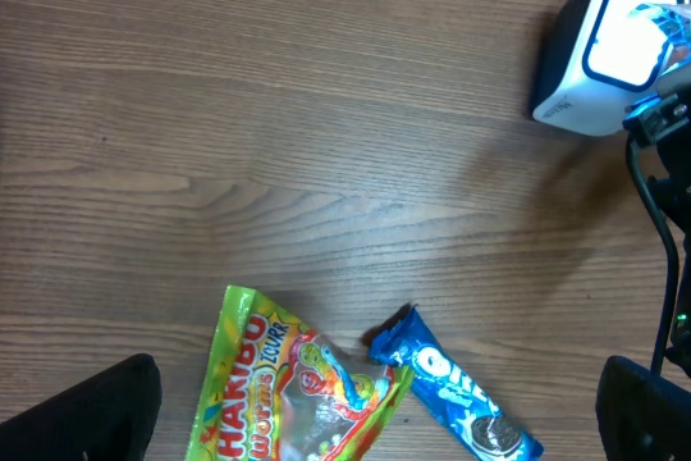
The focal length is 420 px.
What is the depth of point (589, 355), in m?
0.41
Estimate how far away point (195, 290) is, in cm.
34.7
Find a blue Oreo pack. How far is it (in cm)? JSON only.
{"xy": [463, 409], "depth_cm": 35.2}
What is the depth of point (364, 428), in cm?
32.3
